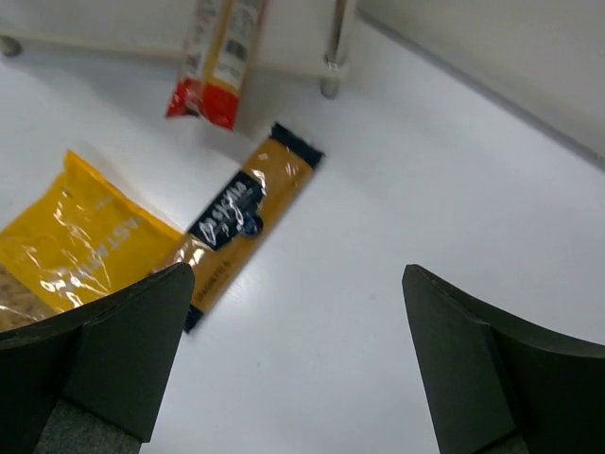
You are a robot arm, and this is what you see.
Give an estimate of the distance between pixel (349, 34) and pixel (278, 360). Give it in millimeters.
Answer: The distance is about 389 mm.
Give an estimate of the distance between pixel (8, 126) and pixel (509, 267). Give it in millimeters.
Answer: The distance is about 698 mm.
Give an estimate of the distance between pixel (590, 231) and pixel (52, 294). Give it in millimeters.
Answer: The distance is about 681 mm.
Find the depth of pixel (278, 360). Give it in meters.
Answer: About 0.436 m.
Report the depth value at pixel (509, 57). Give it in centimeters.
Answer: About 51.5 cm from the camera.
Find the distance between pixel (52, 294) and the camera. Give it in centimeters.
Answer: Roughly 39.6 cm.
